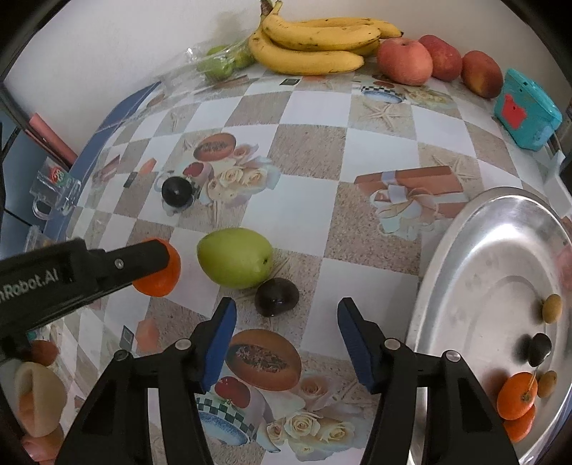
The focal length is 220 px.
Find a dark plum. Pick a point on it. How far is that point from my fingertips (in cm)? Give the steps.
Where the fingertips would meet: at (286, 306), depth ≈ 12.9 cm
Dark plum: at (276, 296), depth ≈ 11.9 cm
Forward = object depth − fingertip depth = 11.9 − 12.9 = -1.0 cm
Right of the fingertips ≈ -0.6 cm
Down from the fingertips ≈ -0.9 cm
Straight-line distance = √(forward² + right² + down²) = √((-1.0)² + (-0.6)² + (-0.9)²) = 1.5 cm
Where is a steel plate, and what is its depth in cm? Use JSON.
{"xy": [464, 250], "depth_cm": 10.9}
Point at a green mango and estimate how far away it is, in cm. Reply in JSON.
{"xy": [234, 258], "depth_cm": 11.9}
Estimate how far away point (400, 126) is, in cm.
16.3
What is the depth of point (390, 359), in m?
0.065
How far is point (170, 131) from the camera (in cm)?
24.0
